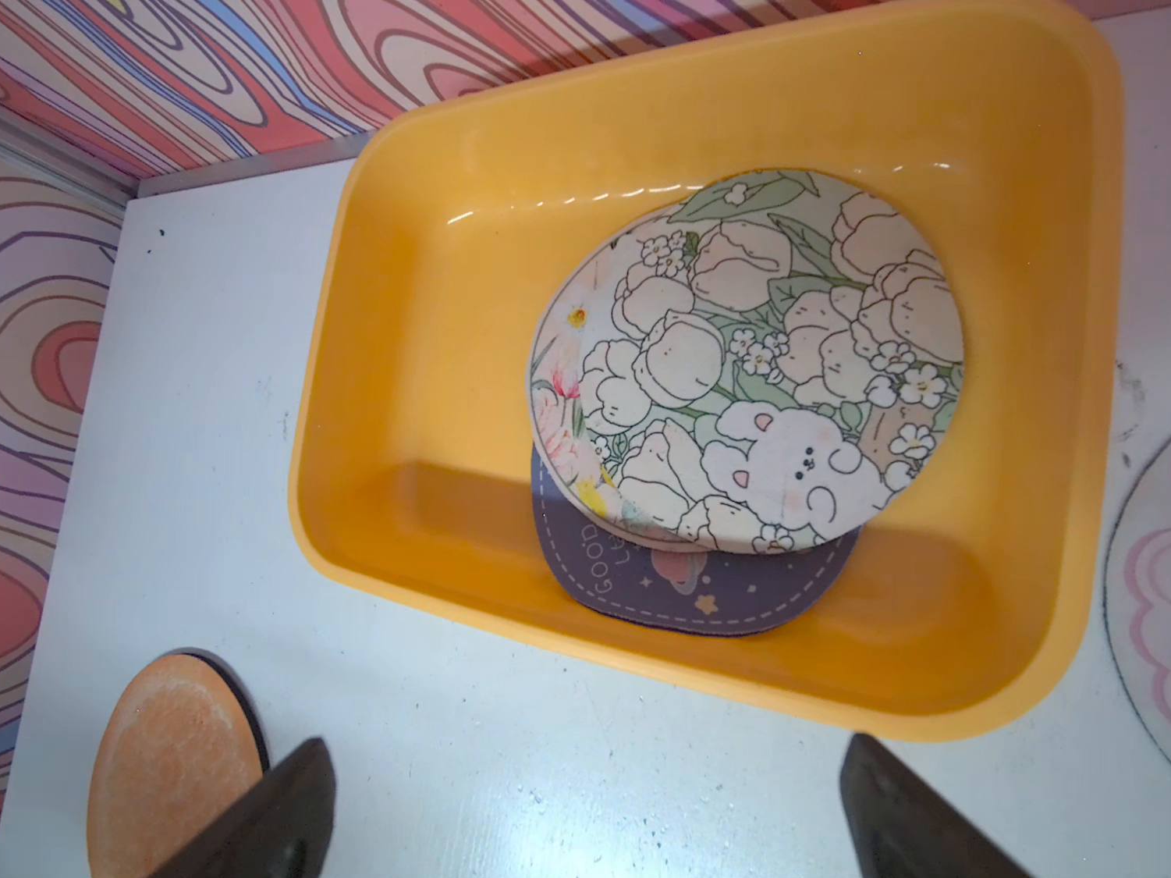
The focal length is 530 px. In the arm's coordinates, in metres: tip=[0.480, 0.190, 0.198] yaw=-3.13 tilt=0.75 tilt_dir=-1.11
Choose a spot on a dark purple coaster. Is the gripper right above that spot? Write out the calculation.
Dark purple coaster: pixel (678, 591)
Spot straight below the gripper: (712, 673)
Offset right in the picture ≈ -0.026 m
Offset up in the picture ≈ 0.026 m
Picture right, in the arm's axes = (cos(yaw), sin(yaw)) = (cos(-3.13), sin(-3.13)) = (-1.000, -0.012)
Picture up, in the arm's axes = (-sin(yaw), cos(yaw)) = (0.012, -1.000)
Move = offset right × picture right + offset up × picture up = -0.026 × (-1.000, -0.012) + 0.026 × (0.012, -1.000) = (0.026, -0.026) m
Target = tip + move = (0.480, 0.190) + (0.026, -0.026) = (0.506, 0.164) m
Distance to move = √(0.026² + (-0.026)²) = 0.037 m
Lined up (within 0.02 m)? 0.037 ≥ 0.02, so no
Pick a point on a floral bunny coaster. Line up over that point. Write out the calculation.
Floral bunny coaster: pixel (752, 357)
Spot straight below the gripper: (712, 673)
Offset right in the picture ≈ 0.016 m
Offset up in the picture ≈ 0.130 m
Picture right, in the arm's axes = (cos(yaw), sin(yaw)) = (cos(-3.13), sin(-3.13)) = (-1.000, -0.012)
Picture up, in the arm's axes = (-sin(yaw), cos(yaw)) = (0.012, -1.000)
Move = offset right × picture right + offset up × picture up = 0.016 × (-1.000, -0.012) + 0.130 × (0.012, -1.000) = (-0.014, -0.130) m
Target = tip + move = (0.480, 0.190) + (-0.014, -0.130) = (0.466, 0.060) m
Distance to move = √((-0.014)² + (-0.130)²) = 0.131 m
Lined up already (within 0.02 m)? 0.131 ≥ 0.02, so no
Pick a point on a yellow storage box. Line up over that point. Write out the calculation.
Yellow storage box: pixel (436, 243)
Spot straight below the gripper: (712, 673)
Offset right in the picture ≈ -0.190 m
Offset up in the picture ≈ 0.243 m
Picture right, in the arm's axes = (cos(yaw), sin(yaw)) = (cos(-3.13), sin(-3.13)) = (-1.000, -0.012)
Picture up, in the arm's axes = (-sin(yaw), cos(yaw)) = (0.012, -1.000)
Move = offset right × picture right + offset up × picture up = -0.190 × (-1.000, -0.012) + 0.243 × (0.012, -1.000) = (0.193, -0.241) m
Target = tip + move = (0.480, 0.190) + (0.193, -0.241) = (0.673, -0.051) m
Distance to move = √(0.193² + (-0.241)²) = 0.309 m
Lined up already (within 0.02 m)? 0.309 ≥ 0.02, so no
